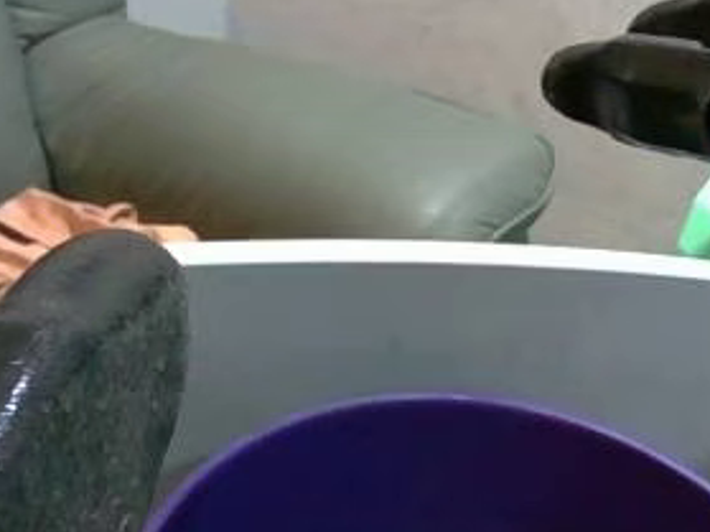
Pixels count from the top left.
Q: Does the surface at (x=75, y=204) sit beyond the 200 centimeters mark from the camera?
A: no
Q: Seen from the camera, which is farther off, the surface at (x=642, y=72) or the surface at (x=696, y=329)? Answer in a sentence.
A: I think the surface at (x=696, y=329).
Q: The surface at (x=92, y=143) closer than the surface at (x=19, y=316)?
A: no
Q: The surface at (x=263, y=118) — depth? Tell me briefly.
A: 96.9 centimeters, roughly.
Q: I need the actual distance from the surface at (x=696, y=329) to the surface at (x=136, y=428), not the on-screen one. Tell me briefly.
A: Straight line: 56.2 centimeters.
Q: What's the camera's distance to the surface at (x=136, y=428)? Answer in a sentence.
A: It's about 8.9 centimeters away.
